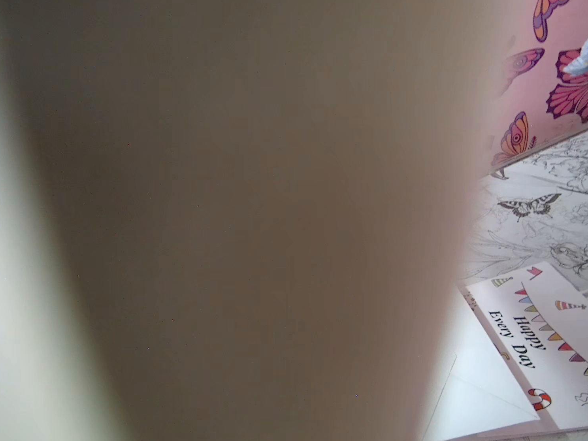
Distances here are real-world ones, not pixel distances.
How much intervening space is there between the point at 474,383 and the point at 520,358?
73 mm

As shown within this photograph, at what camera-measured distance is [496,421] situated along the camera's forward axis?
0.349 metres

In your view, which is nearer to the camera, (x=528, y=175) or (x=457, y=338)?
(x=457, y=338)

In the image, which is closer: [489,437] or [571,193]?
[489,437]

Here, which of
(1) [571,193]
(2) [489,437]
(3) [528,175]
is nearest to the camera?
(2) [489,437]

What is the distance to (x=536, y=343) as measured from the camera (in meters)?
0.406

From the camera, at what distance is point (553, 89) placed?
685 mm

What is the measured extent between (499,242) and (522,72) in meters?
0.389

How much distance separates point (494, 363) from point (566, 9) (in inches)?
26.96

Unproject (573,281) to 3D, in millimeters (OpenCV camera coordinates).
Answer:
(416, 87, 447)

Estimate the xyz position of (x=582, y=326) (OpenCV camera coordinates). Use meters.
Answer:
(0.381, 0.132, 0.398)

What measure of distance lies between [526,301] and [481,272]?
80 millimetres

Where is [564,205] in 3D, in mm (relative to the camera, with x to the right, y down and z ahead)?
(492, -25, 545)

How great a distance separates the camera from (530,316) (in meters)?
0.432

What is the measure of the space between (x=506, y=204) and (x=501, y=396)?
388 millimetres

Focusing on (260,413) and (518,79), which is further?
(518,79)

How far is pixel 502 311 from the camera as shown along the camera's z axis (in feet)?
1.490

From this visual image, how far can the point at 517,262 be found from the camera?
19.86 inches

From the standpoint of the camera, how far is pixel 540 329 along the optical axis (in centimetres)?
41.6

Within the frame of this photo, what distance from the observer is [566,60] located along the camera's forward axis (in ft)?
2.154

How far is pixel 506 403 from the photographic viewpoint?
0.355m

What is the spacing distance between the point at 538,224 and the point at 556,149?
0.223 metres

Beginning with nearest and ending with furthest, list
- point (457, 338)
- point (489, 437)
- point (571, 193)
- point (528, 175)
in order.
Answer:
point (489, 437) < point (457, 338) < point (571, 193) < point (528, 175)
